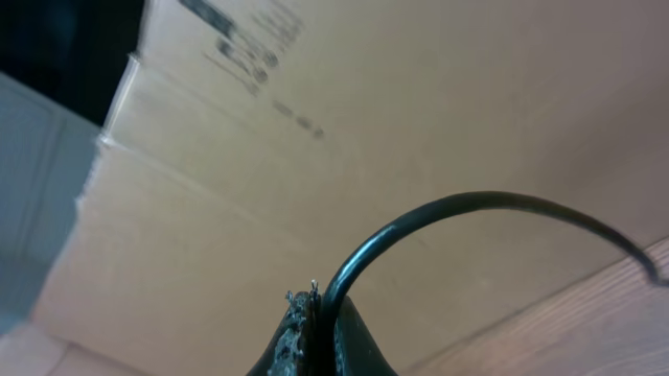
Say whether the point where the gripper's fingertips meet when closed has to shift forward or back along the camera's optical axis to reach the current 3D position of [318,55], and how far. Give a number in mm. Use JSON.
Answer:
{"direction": "forward", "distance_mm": 301}

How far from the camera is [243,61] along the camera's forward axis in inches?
15.92

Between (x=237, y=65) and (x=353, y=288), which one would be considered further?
(x=353, y=288)

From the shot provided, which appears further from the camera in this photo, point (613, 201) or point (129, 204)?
point (129, 204)

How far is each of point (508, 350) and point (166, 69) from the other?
0.72 meters

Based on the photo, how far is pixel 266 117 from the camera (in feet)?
1.46

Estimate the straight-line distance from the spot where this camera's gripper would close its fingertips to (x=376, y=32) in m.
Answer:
0.35

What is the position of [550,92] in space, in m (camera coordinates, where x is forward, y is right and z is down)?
(0.404, 0.262, -0.113)

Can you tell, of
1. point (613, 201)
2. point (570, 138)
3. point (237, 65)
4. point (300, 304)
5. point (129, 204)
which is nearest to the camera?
point (300, 304)

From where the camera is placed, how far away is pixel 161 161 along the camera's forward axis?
496mm

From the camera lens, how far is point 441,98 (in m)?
0.41

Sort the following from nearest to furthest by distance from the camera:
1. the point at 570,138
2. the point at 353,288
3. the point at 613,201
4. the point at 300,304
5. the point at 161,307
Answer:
1. the point at 300,304
2. the point at 570,138
3. the point at 613,201
4. the point at 353,288
5. the point at 161,307

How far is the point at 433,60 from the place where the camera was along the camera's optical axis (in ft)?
1.28

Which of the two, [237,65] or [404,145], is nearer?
[237,65]

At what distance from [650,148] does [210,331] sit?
845 mm

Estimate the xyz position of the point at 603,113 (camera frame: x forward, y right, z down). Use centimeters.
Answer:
(41.4, 33.5, -9.0)

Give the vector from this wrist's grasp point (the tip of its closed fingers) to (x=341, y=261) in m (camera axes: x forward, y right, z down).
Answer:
(0.494, 0.017, 0.096)

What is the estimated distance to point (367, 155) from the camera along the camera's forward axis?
46.5 centimetres

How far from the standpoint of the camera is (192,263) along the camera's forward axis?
62.6 centimetres

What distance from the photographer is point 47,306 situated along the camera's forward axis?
2.527 ft

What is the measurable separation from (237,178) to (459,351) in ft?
1.88

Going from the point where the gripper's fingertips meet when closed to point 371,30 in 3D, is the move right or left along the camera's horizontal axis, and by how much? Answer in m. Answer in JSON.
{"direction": "right", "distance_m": 0.045}

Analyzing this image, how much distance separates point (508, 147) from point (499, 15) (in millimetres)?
167

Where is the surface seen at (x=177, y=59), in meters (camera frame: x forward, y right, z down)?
(0.409, -0.187, -0.154)

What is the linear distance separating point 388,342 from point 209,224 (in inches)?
17.92

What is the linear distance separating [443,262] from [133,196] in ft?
1.71

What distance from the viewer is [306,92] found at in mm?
421
